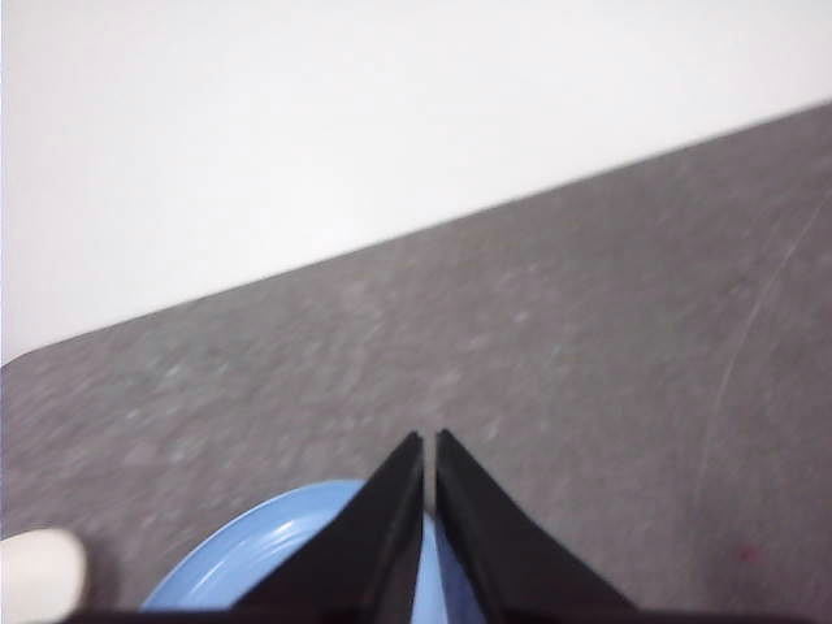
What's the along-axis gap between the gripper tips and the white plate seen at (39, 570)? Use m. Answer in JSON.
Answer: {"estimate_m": 0.228}
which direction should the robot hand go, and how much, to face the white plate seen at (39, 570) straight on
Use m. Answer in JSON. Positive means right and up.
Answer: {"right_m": -0.284, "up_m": -0.261}
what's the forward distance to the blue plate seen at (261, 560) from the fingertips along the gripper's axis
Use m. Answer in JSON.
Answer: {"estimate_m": 0.182}
